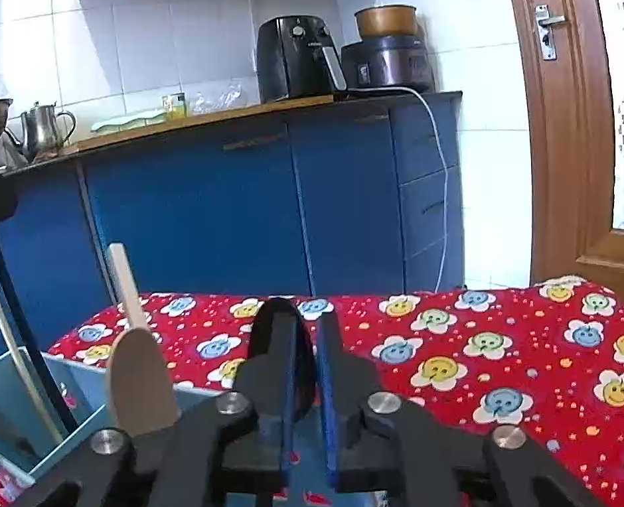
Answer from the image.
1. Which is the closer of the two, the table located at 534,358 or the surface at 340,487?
the surface at 340,487
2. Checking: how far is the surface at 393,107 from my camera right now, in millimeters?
1125 mm
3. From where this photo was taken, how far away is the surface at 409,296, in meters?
0.395 m
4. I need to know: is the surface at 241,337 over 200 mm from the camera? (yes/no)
yes
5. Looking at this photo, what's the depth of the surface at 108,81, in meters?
1.039 m
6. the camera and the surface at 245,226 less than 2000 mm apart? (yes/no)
yes
